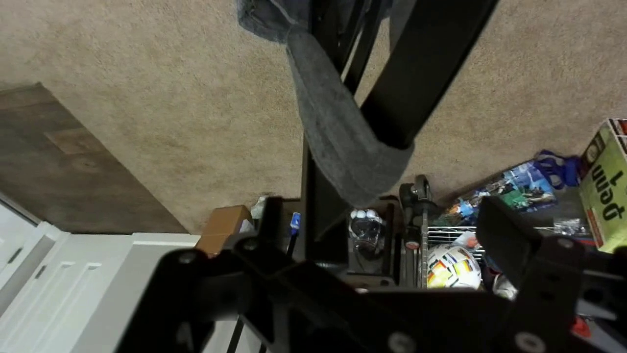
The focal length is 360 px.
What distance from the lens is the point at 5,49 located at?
1.374 metres

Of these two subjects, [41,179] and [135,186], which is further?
[41,179]

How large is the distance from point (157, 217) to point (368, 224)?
138.9cm

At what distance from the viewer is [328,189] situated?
0.193 meters

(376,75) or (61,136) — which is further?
(61,136)

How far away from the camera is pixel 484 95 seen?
1.097 m

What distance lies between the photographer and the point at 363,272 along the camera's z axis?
58.17 inches

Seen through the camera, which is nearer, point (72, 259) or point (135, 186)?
point (135, 186)

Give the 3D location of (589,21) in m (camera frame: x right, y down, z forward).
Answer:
(0.672, -0.382, 0.884)

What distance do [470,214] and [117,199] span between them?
1.950 meters

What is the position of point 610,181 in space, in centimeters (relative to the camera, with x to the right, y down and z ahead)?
(83.1, 1.3, 101.6)

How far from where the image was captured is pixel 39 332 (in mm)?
2212

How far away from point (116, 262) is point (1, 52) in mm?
1469

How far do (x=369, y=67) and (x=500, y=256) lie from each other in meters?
1.035

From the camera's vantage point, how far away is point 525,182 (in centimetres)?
128.3

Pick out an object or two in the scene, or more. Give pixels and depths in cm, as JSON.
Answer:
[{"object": "chair post", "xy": [421, 73], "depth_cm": 13.7}, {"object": "grey handle", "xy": [343, 132], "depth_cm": 16.5}]

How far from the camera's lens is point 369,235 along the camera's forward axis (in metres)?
1.528

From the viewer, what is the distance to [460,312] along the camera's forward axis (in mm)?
88
